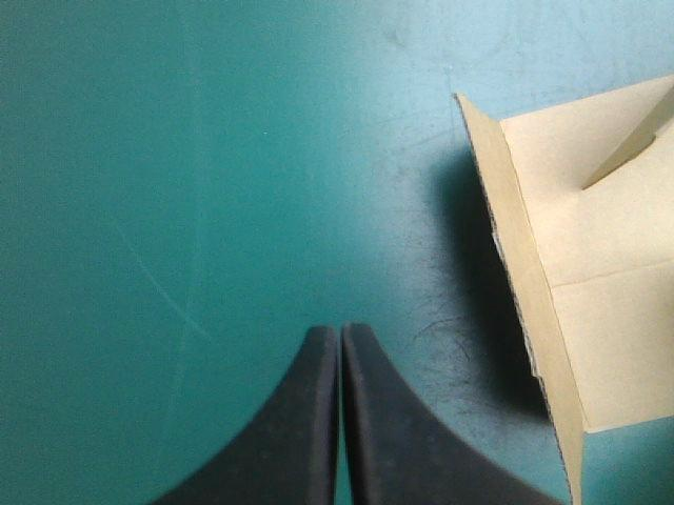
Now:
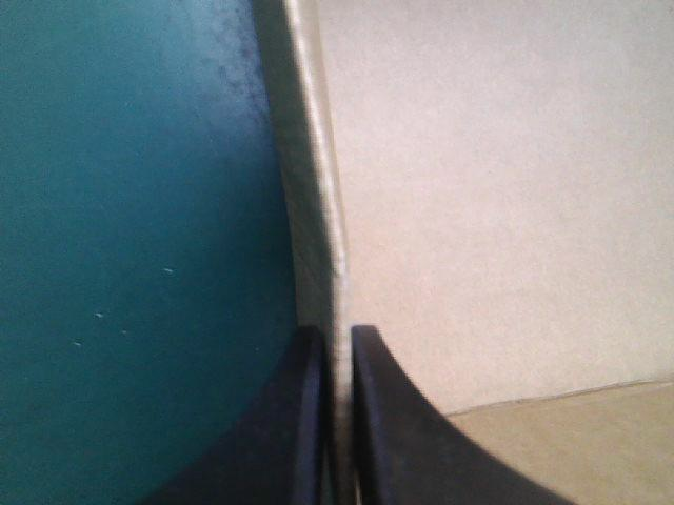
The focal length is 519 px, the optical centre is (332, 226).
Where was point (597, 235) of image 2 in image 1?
out of view
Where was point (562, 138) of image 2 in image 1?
out of view
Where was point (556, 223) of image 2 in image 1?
out of view
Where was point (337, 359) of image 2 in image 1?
moved
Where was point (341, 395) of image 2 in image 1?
moved
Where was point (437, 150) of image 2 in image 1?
out of view
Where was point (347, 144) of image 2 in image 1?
out of view
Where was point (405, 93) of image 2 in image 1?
out of view
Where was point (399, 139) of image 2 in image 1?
out of view
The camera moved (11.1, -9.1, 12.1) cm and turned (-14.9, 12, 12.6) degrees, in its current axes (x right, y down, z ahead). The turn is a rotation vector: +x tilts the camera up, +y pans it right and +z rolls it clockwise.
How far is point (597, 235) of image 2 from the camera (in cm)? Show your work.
Same point in image 1: out of view, so can't triangulate
Depth by eye ≈ 20.7 cm
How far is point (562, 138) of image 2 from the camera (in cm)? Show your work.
Same point in image 1: out of view, so can't triangulate
Depth by eye ≈ 19.6 cm
